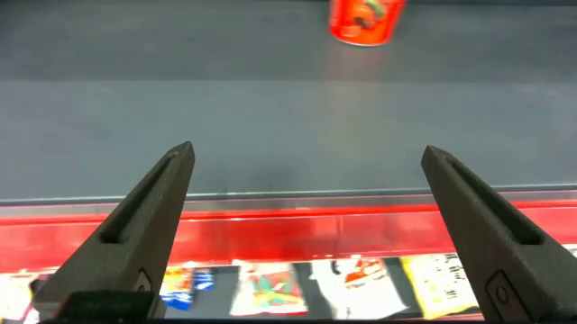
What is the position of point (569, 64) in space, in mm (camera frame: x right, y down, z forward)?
(269, -97, 278)

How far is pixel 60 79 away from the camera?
0.244m

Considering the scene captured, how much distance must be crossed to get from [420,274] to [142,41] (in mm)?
556

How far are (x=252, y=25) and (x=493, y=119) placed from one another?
23.5 cm

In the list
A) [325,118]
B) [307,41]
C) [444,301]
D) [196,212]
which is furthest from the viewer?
[444,301]

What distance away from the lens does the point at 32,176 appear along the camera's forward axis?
18.3 centimetres

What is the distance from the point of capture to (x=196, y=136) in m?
0.209

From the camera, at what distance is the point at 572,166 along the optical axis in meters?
0.197

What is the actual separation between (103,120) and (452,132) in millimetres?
254

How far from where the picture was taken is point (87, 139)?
0.668ft

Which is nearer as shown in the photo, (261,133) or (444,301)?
(261,133)

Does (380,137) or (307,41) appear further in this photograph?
(307,41)

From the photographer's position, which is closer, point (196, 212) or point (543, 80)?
point (196, 212)

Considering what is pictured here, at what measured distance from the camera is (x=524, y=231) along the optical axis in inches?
3.23

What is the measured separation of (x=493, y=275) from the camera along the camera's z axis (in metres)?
0.083

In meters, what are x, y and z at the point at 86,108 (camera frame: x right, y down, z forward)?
(-0.148, -0.044, 0.223)

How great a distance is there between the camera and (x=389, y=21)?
0.282 meters

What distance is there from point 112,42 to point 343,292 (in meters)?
0.469

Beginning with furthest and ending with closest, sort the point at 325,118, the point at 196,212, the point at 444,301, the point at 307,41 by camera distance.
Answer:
the point at 444,301 → the point at 307,41 → the point at 325,118 → the point at 196,212

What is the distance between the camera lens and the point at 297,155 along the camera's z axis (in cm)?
20.0

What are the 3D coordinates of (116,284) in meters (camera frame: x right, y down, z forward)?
(-0.038, 0.026, 0.067)

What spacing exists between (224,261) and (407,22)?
30.8 cm

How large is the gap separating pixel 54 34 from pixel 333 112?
0.275 m
